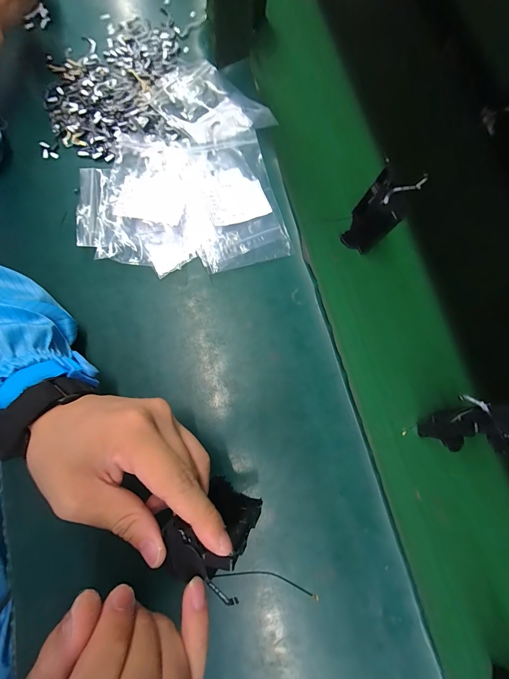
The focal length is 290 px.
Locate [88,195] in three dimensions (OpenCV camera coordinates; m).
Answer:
(-0.182, -0.156, 0.318)

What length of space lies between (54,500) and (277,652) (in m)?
0.233

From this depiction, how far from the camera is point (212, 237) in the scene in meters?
0.310

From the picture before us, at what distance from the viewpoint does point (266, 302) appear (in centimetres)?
31.0

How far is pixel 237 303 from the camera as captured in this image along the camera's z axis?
1.012 feet

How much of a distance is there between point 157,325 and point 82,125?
25.8 cm

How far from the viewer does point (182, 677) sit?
0.131 m

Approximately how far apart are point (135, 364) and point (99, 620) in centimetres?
19.6

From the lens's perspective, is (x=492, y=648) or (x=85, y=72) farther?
(x=85, y=72)

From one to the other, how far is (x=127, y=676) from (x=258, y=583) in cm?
15.6

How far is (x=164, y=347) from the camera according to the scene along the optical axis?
0.955 ft

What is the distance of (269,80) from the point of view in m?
0.385

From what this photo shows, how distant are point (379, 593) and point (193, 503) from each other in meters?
0.222

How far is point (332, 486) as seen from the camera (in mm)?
269

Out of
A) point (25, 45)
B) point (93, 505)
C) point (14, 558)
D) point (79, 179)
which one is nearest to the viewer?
point (93, 505)

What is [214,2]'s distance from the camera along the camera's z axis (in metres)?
0.328

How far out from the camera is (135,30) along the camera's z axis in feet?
1.233

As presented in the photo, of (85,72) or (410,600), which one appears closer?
(410,600)

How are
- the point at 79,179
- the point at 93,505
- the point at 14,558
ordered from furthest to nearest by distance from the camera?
the point at 79,179
the point at 14,558
the point at 93,505

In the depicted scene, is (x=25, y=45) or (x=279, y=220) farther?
(x=25, y=45)

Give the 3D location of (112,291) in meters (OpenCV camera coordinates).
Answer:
(-0.148, -0.049, 0.299)

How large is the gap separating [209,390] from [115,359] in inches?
3.90

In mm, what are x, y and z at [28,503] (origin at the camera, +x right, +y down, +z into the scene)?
(-209, 153, 255)
